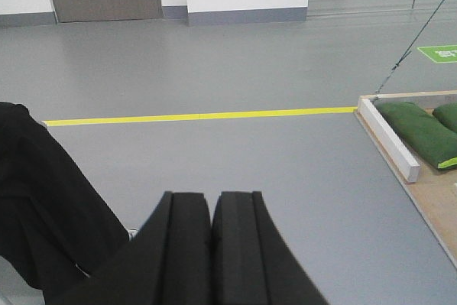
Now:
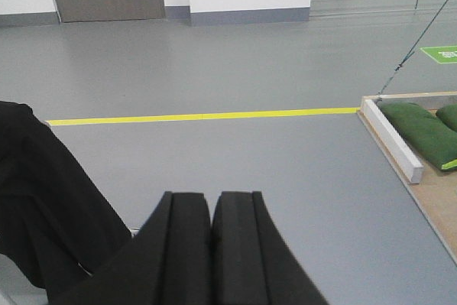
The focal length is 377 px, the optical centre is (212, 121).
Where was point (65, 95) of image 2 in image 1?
[62, 96]
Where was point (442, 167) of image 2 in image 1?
[438, 166]
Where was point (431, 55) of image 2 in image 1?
[428, 54]
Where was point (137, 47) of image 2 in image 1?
[134, 47]
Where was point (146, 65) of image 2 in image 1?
[143, 65]
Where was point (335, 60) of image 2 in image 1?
[332, 60]
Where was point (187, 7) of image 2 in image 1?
[185, 7]
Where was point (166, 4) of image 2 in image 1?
[163, 4]
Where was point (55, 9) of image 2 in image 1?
[52, 9]
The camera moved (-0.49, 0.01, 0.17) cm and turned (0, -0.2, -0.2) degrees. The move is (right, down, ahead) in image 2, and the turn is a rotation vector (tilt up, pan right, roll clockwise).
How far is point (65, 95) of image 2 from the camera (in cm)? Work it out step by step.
Match in image 1: (62, 96)
Lens distortion: small
With the camera's turn undone = (62, 96) rotated by (0, 0.2, 0.2) degrees = (64, 96)
Shift in x = 64 - 65 = -1 px, too small to triangulate
Estimated depth ~ 221.6 cm
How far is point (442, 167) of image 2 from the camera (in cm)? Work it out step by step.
Match in image 1: (438, 166)
Lens distortion: small
With the camera's turn undone = (438, 166) rotated by (0, 0.2, 0.2) degrees = (440, 167)
Shift in x = 440 - 442 = -2 px, too small to triangulate
Estimated depth ~ 140.0 cm
